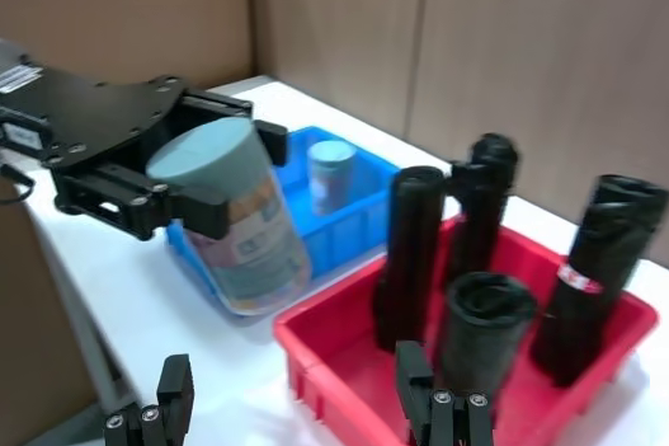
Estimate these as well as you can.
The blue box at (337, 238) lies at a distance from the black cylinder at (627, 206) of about 9.6 inches.
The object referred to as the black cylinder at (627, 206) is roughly 6.6 inches long.
